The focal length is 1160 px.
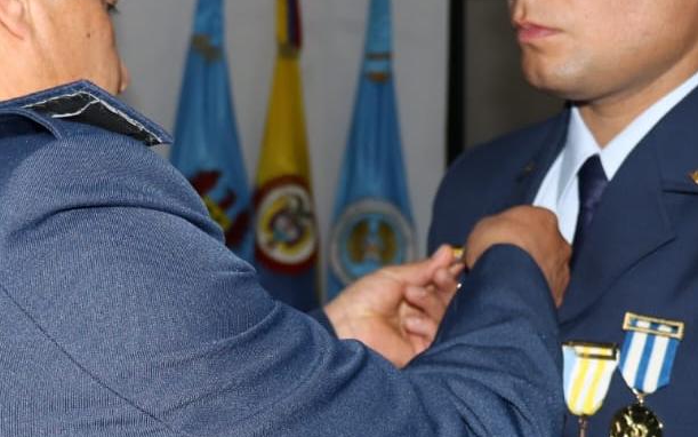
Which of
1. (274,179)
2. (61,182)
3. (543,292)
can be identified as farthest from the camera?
(274,179)

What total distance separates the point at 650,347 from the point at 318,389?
1.84ft

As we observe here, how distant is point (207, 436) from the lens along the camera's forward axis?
823mm

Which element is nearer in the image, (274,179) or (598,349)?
(598,349)

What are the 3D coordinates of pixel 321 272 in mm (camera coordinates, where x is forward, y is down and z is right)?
(5465, 256, -129)

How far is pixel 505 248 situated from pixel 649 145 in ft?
1.10

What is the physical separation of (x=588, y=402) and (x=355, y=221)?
400 cm

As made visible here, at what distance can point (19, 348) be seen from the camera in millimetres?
809

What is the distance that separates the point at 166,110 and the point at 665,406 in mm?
4188

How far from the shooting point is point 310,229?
5215 mm

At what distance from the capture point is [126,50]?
16.8 ft

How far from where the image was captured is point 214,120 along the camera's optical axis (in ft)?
16.6

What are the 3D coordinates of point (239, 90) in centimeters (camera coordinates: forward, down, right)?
(532, -58, -50)

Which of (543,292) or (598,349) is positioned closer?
(543,292)

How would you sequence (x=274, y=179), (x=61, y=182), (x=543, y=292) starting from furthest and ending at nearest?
(x=274, y=179) → (x=543, y=292) → (x=61, y=182)

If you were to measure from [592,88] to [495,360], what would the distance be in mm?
548

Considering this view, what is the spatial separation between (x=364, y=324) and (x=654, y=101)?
0.46 meters

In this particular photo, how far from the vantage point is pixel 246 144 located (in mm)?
5360

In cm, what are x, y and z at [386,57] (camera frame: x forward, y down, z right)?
(527, -72, 17)

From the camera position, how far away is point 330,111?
215 inches

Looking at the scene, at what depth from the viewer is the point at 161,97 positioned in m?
5.20

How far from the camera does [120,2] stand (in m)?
4.99

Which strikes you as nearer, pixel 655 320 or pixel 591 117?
pixel 655 320
